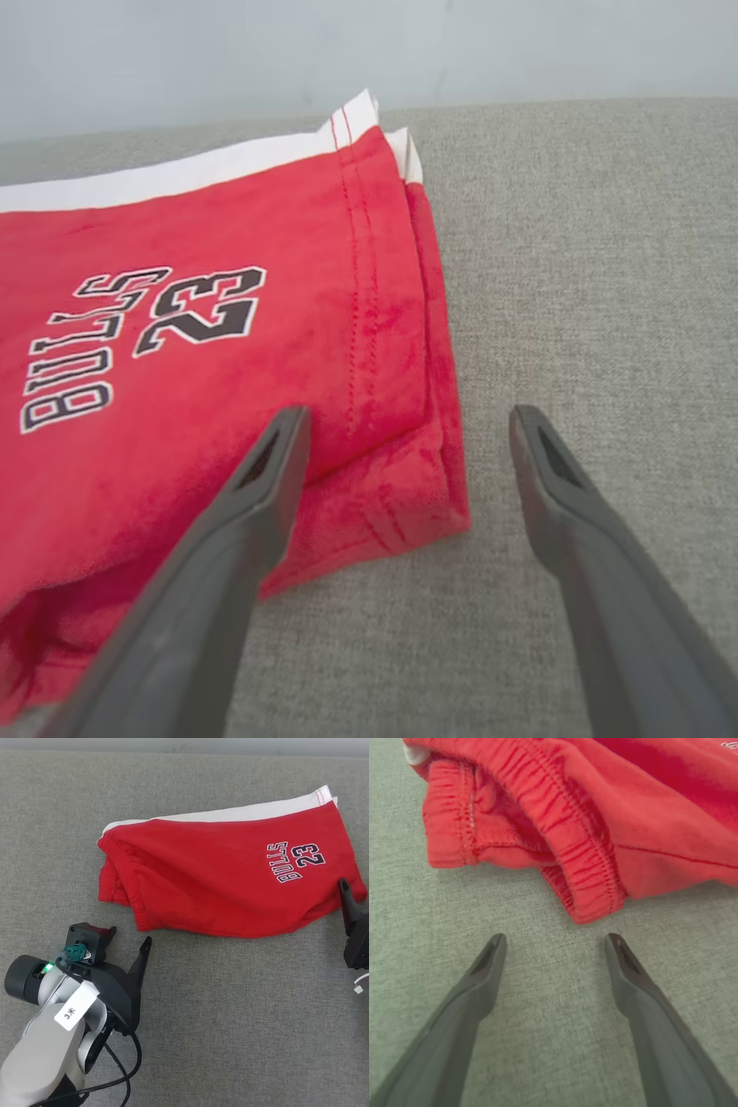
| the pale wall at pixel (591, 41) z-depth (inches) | 12.1 |
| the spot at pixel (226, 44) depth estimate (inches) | 14.1 |
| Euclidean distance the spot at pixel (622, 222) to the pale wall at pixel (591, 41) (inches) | 9.3 |
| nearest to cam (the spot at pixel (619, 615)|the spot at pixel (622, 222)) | spot at pixel (619, 615) |
